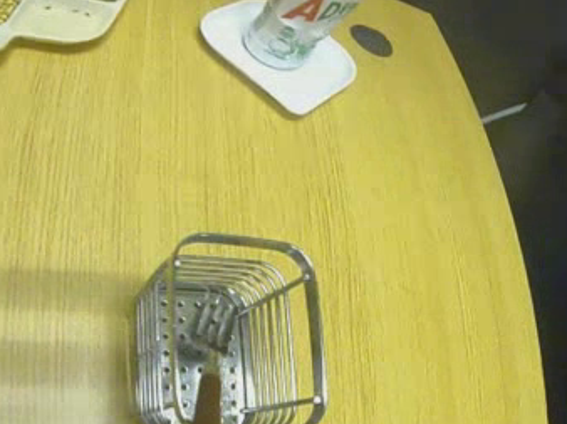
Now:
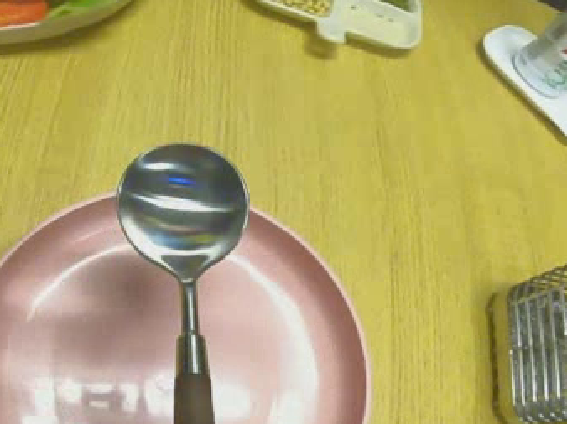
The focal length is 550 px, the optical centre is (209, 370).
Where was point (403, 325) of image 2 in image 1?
[13, 338]
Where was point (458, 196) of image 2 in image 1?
[110, 193]
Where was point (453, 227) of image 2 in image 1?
[95, 226]
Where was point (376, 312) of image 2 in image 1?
out of view
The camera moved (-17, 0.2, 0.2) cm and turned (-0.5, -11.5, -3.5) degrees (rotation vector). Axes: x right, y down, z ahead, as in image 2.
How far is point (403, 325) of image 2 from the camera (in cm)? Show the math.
Match in image 1: (13, 338)
Lens distortion: too large to triangulate
Estimated depth ≈ 32.5 cm
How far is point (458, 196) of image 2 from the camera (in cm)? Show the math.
Match in image 1: (110, 193)
Lens distortion: too large to triangulate
Estimated depth ≈ 35.6 cm
